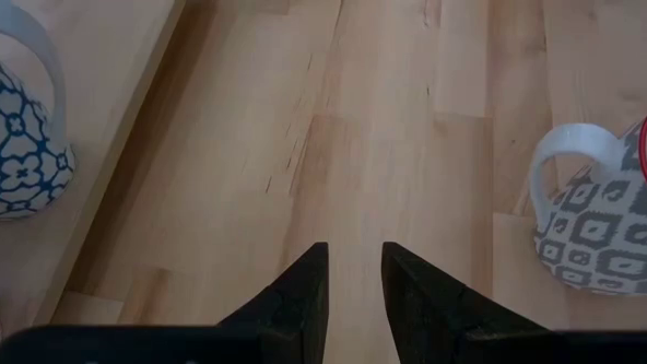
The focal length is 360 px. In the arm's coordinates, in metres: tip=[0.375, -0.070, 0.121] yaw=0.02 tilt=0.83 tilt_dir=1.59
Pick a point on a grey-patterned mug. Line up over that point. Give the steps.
Grey-patterned mug: pixel (609, 213)
Going straight down, the gripper lands at: (345, 323)
Error right in the image: about 0.117 m
Error up in the image: about 0.035 m
Image right, in the arm's axes = (cos(yaw), sin(yaw)) = (cos(0.02), sin(0.02)) = (1.000, 0.020)
Image up, in the arm's axes = (-sin(yaw), cos(yaw)) = (-0.020, 1.000)
Move = error right * image right + error up * image up = 0.117 * (1.000, 0.020) + 0.035 * (-0.020, 1.000) = (0.116, 0.037) m
Goal = tip + move = (0.375, -0.070) + (0.116, 0.037) = (0.491, -0.033) m
Length of the move = sqrt(0.116^2 + 0.037^2) = 0.122 m
Lined up already (within 0.02 m)? 0.122 >= 0.02, so no
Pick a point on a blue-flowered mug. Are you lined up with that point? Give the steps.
Blue-flowered mug: pixel (15, 130)
Going straight down, the gripper lands at: (345, 323)
Error right in the image: about -0.157 m
Error up in the image: about 0.071 m
Image right, in the arm's axes = (cos(yaw), sin(yaw)) = (cos(0.02), sin(0.02)) = (1.000, 0.020)
Image up, in the arm's axes = (-sin(yaw), cos(yaw)) = (-0.020, 1.000)
Move = error right * image right + error up * image up = -0.157 * (1.000, 0.020) + 0.071 * (-0.020, 1.000) = (-0.158, 0.068) m
Goal = tip + move = (0.375, -0.070) + (-0.158, 0.068) = (0.217, -0.002) m
Length of the move = sqrt((-0.158)^2 + 0.068^2) = 0.172 m
Lined up (within 0.02 m)? 0.172 >= 0.02, so no
